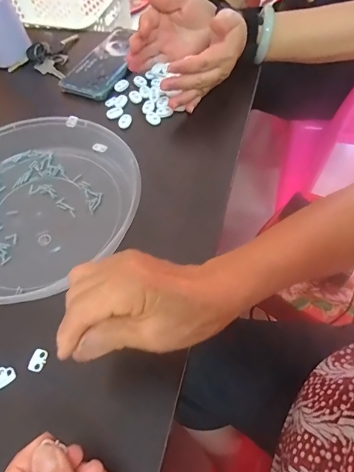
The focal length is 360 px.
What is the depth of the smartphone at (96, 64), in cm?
54.1
